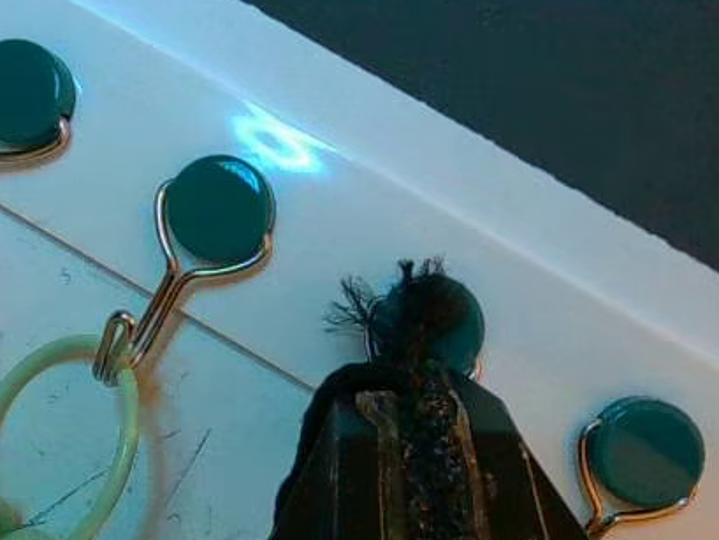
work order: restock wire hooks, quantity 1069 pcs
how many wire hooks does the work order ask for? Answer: 1069 pcs
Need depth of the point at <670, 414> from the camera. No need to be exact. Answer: 11 centimeters
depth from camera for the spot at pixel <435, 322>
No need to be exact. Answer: 11 centimeters
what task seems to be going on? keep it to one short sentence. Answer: the gripper seems to be reaching for one of the hooks on the white board.
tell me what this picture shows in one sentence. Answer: a dark gripper with a frayed, fuzzy tip is over a white board with a row of round teal discs and metal wire hooks, one of which holds a pale green ring.
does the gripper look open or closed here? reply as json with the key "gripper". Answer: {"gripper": "closed"}
